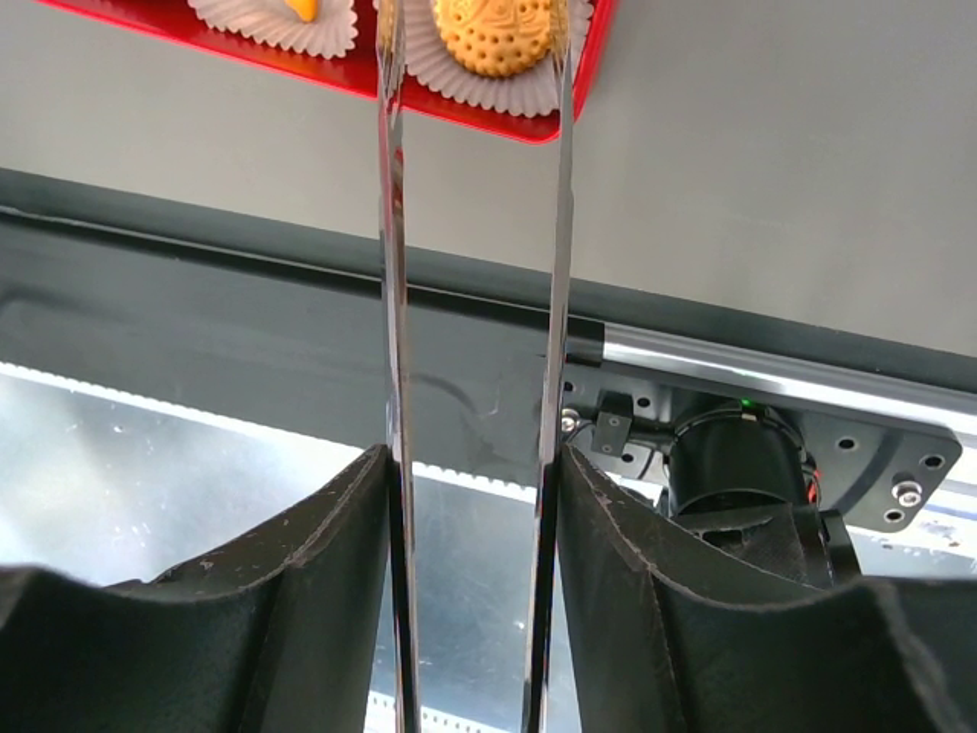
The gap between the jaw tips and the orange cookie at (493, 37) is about 16.0 cm.
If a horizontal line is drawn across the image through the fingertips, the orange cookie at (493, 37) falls above it.
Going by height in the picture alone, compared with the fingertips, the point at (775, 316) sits higher.
